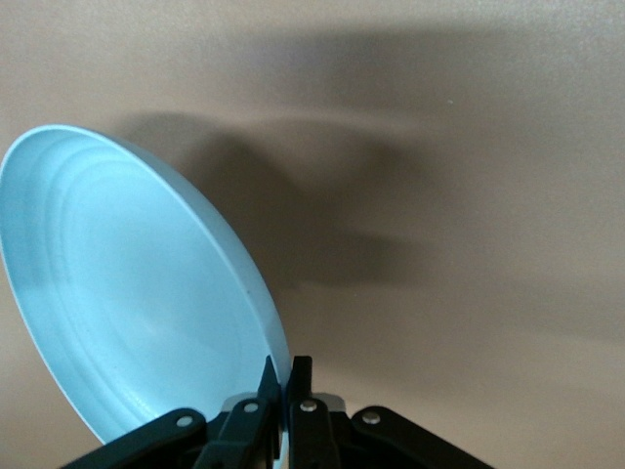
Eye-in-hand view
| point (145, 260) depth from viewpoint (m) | 0.19 |
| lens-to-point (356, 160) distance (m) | 0.20 |
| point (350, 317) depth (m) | 0.25 |
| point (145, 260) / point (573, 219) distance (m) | 0.21 |
